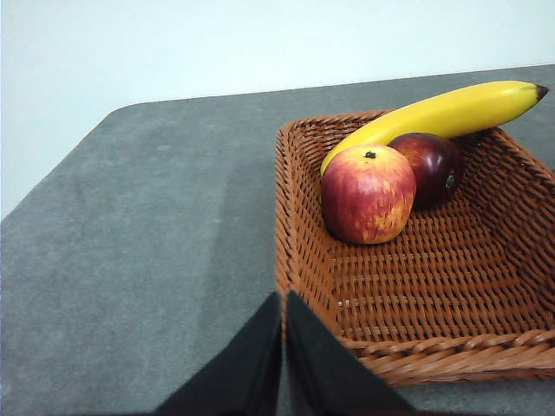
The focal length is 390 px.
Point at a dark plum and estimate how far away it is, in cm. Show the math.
Location: (431, 165)
Endpoints: (416, 133), (445, 193)
Span in pixels = sqrt((445 - 416)^2 + (193 - 133)^2) = 67 px
True span: about 5.6 cm
Depth = focal length * true span / span in pixels = 390 * 5.6 / 67 = 32.6 cm
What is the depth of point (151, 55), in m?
0.657
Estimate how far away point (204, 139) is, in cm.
54.6
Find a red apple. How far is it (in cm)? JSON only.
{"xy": [368, 193], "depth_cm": 27.3}
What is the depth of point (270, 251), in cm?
32.7
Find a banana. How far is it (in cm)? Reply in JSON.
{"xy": [434, 112], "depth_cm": 34.5}
